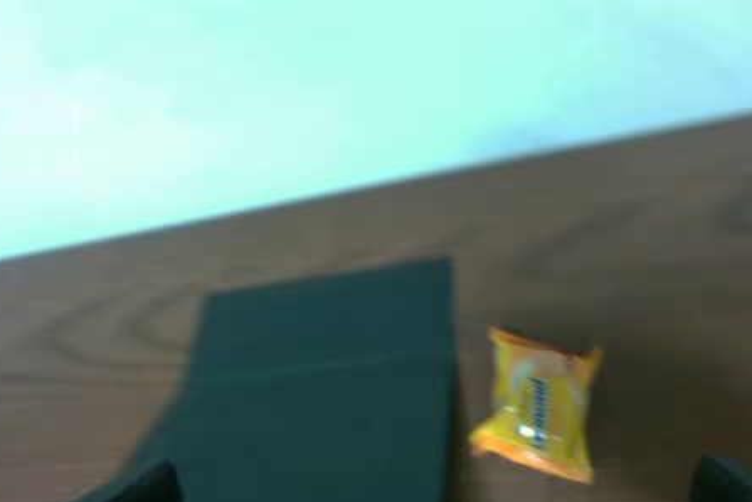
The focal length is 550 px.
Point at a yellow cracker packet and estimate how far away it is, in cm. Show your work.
Location: (535, 428)
Opposite edges: (529, 465), (552, 347)
Span in pixels = √((552 − 529)² + (465 − 347)²) = 120 px
Actual span ≈ 6.5 cm
Distance from the camera = focal length × actual span / span in pixels = 550 × 6.5 / 120 = 29.8 cm
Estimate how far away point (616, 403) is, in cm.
30.8
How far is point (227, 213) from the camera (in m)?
0.479
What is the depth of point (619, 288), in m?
0.345
